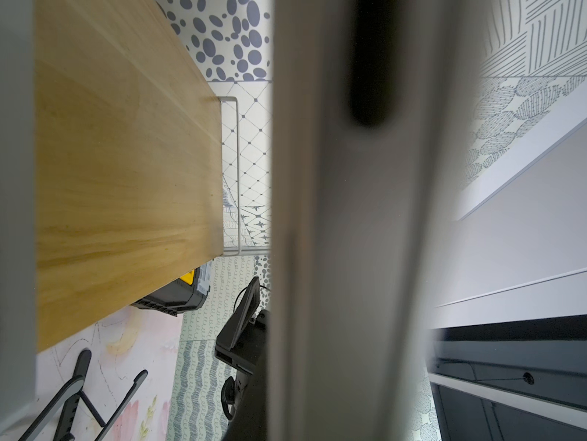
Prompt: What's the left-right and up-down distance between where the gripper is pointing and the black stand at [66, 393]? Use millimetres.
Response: 310 millimetres to the left; 260 millimetres down

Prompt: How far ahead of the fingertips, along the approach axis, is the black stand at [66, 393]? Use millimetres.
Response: approximately 132 millimetres

